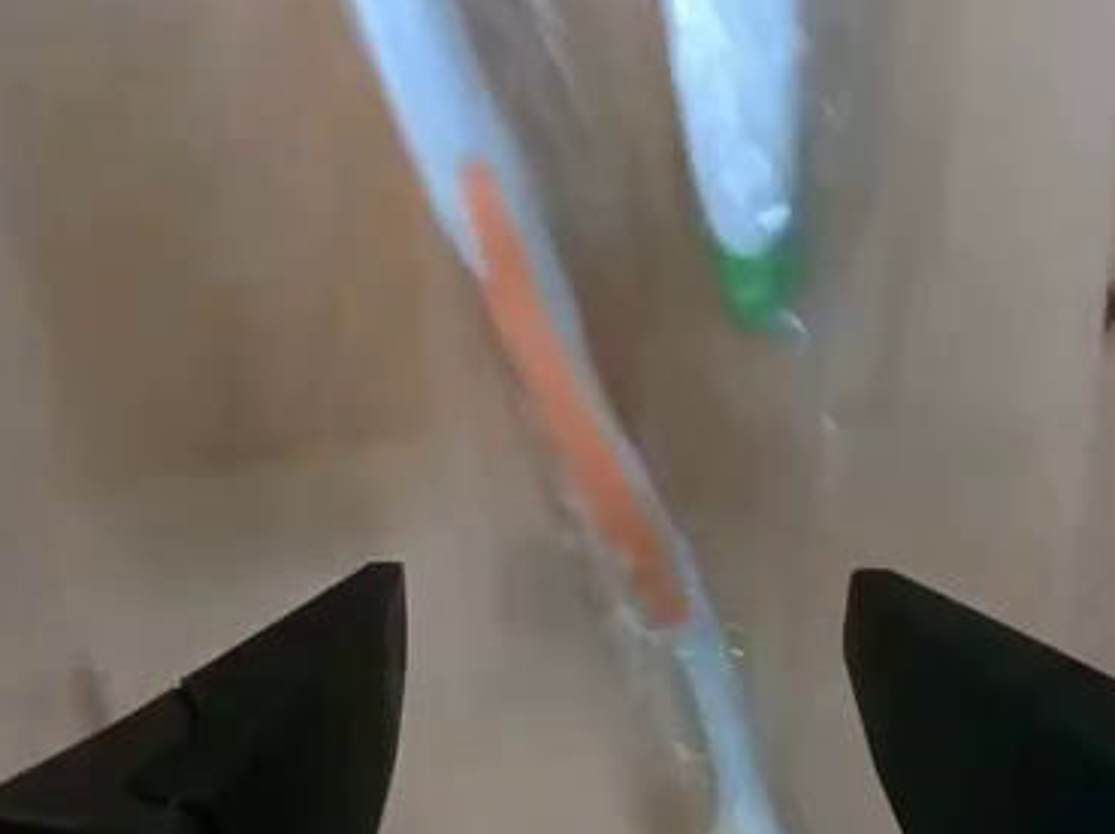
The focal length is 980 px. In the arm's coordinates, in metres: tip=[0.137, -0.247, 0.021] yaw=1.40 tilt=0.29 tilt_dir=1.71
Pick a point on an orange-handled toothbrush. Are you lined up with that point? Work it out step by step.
Orange-handled toothbrush: at (572, 472)
Where the gripper would land: (569, 557)
Error right in the image ≈ 0.000 m
Error up in the image ≈ 0.011 m
Image right, in the arm's axes = (cos(yaw), sin(yaw)) = (cos(1.40), sin(1.40)) = (0.170, 0.985)
Image up, in the arm's axes = (-sin(yaw), cos(yaw)) = (-0.985, 0.170)
Move = error right · image right + error up · image up = 0.000 · (0.170, 0.985) + 0.011 · (-0.985, 0.170) = (-0.011, 0.002) m
Target = tip + move = (0.137, -0.247) + (-0.011, 0.002) = (0.126, -0.245) m
Length of the move = √((-0.011)² + 0.002²) = 0.011 m
Lined up (within 0.02 m)? 0.011 < 0.02, so yes
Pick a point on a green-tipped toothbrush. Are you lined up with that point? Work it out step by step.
Green-tipped toothbrush: at (735, 110)
Where the gripper would land: (569, 557)
Error right in the image ≈ 0.016 m
Error up in the image ≈ 0.055 m
Image right, in the arm's axes = (cos(yaw), sin(yaw)) = (cos(1.40), sin(1.40)) = (0.170, 0.985)
Image up, in the arm's axes = (-sin(yaw), cos(yaw)) = (-0.985, 0.170)
Move = error right · image right + error up · image up = 0.016 · (0.170, 0.985) + 0.055 · (-0.985, 0.170) = (-0.051, 0.025) m
Target = tip + move = (0.137, -0.247) + (-0.051, 0.025) = (0.086, -0.222) m
Length of the move = √((-0.051)² + 0.025²) = 0.057 m
Lined up (within 0.02 m)? 0.057 ≥ 0.02, so no
